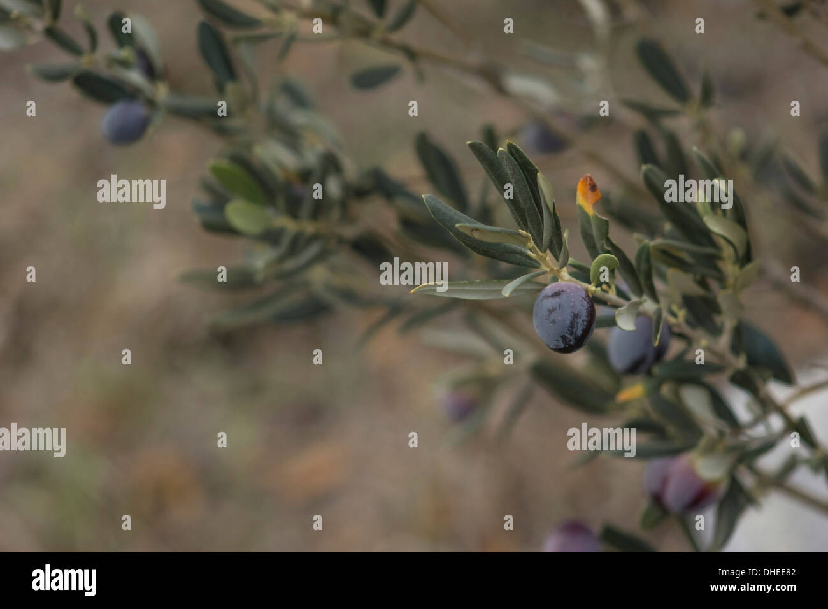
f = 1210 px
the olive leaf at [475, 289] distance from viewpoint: 43cm.
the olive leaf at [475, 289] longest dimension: 5cm.
